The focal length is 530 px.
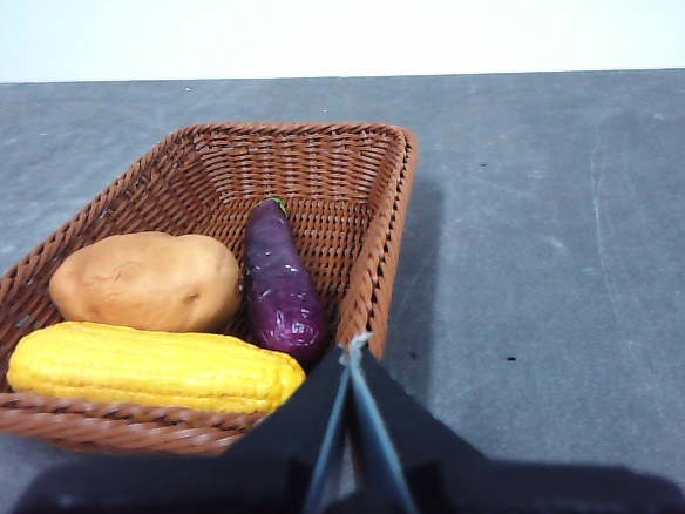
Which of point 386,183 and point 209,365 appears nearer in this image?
point 209,365

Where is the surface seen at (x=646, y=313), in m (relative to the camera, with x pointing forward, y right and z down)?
(0.306, 0.178, 0.033)

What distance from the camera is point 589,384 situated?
26.9cm

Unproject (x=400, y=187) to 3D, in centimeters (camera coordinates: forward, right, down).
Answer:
(31.9, 3.5, -4.2)

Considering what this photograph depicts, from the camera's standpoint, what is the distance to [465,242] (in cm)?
37.9

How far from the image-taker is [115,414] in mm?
190

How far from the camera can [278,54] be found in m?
0.714

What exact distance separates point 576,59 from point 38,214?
0.634 m

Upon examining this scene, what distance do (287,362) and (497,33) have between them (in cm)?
58.3

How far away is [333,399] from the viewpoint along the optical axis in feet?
0.322

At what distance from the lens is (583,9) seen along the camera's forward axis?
63.8 cm

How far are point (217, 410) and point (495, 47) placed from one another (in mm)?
615

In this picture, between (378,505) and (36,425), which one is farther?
(36,425)

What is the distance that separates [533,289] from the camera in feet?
1.089

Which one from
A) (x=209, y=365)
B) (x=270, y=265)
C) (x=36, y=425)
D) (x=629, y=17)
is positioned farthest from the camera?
(x=629, y=17)

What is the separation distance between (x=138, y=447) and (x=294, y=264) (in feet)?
0.388

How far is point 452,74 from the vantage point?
70.4cm

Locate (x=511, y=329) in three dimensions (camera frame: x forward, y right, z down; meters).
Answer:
(0.305, 0.098, 0.042)

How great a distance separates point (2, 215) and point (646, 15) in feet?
2.375

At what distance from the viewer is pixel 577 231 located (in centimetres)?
38.0

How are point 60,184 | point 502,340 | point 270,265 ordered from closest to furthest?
1. point 270,265
2. point 502,340
3. point 60,184

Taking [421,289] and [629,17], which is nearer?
[421,289]

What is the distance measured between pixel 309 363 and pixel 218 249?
0.245ft
